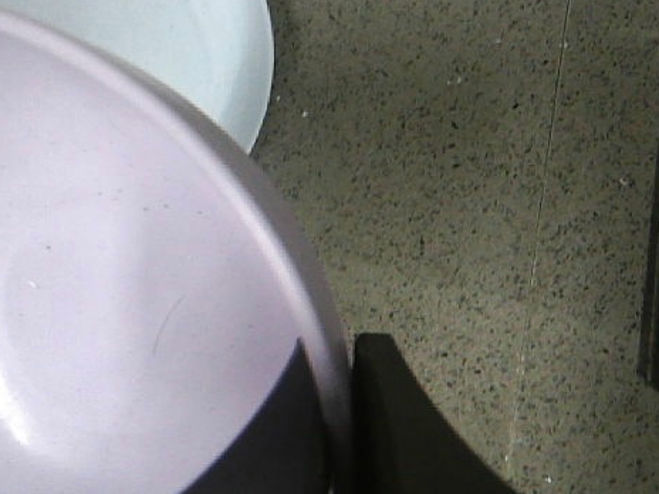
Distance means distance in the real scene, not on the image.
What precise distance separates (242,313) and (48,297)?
0.05 meters

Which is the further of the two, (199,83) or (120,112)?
(199,83)

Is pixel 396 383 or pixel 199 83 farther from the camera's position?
pixel 199 83

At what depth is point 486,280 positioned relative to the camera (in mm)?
340

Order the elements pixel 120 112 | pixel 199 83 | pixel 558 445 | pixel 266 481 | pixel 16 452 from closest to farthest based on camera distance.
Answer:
pixel 266 481 → pixel 120 112 → pixel 16 452 → pixel 558 445 → pixel 199 83

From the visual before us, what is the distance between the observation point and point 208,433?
0.15 metres

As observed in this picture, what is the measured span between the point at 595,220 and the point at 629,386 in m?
0.08

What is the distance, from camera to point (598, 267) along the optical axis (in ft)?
1.11

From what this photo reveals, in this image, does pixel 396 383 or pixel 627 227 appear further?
pixel 627 227

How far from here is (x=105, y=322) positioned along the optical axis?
0.16m

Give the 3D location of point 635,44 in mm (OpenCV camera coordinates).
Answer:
(160, -106, 361)

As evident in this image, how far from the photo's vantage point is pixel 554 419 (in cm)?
32.5

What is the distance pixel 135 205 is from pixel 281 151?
216 mm

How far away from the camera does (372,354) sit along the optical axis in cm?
10.7

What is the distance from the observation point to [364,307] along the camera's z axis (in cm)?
34.0

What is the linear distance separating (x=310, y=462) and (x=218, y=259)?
0.229 feet

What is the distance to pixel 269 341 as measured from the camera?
14.2cm

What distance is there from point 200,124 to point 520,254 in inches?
10.24

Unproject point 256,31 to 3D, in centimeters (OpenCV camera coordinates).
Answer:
(-3.7, -10.9, 35.2)

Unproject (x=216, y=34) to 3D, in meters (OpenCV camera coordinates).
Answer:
(-0.059, -0.111, 0.362)

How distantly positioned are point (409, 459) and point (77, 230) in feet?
0.34

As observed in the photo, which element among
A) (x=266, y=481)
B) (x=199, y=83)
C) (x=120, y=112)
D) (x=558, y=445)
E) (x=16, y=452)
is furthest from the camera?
(x=199, y=83)

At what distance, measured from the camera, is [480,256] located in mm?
343
